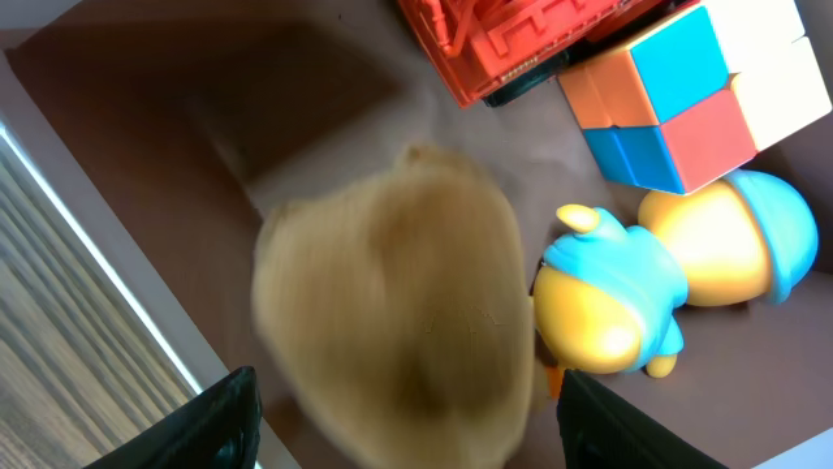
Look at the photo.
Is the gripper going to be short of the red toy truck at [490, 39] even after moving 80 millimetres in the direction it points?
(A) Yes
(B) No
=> (B) No
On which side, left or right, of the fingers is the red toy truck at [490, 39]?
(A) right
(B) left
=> (A) right
